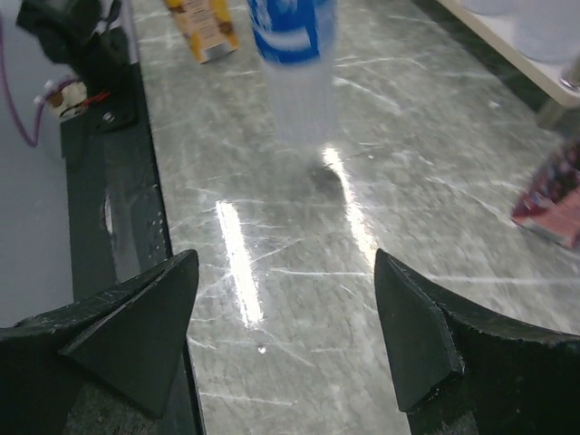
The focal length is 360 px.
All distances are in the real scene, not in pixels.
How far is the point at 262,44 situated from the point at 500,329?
0.258m

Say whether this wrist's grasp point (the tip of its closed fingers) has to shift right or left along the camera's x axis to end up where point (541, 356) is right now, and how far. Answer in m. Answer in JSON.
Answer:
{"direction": "right", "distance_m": 0.037}

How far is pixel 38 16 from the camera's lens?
0.397 m

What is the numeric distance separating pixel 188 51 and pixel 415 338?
0.558 meters

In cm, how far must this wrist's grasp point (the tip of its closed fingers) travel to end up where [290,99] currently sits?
19.4

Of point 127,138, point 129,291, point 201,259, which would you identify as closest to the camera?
point 129,291

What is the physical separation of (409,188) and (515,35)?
19.0 centimetres

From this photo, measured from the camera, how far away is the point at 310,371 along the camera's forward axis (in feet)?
1.125

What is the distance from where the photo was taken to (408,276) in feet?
0.363

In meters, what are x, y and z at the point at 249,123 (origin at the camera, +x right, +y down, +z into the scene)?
(-0.061, -0.120, 0.466)

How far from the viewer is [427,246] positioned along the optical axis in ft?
1.216

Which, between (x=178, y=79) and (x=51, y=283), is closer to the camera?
(x=51, y=283)

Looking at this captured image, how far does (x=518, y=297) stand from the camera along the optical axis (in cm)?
33.9

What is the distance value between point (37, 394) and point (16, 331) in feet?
0.048

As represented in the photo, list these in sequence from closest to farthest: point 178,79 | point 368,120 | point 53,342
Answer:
1. point 53,342
2. point 368,120
3. point 178,79

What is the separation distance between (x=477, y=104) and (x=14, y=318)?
59.8cm

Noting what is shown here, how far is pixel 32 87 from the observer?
557mm

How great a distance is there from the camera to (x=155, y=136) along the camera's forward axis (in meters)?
0.483

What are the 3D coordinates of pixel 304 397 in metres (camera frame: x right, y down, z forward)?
(0.007, 0.172, 0.335)

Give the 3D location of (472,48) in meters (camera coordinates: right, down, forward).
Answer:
(0.227, -0.216, 0.456)

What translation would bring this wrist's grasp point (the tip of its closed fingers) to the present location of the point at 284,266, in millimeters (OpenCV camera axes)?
(-8, 37, 237)

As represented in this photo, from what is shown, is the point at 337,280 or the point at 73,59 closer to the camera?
the point at 337,280

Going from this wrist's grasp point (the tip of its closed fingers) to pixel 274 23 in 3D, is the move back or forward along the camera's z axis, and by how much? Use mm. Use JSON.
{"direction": "forward", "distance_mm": 96}

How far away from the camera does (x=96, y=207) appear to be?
448 millimetres

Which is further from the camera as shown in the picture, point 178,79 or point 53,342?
point 178,79

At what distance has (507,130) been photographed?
0.406 m

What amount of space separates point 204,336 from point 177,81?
1.184 feet
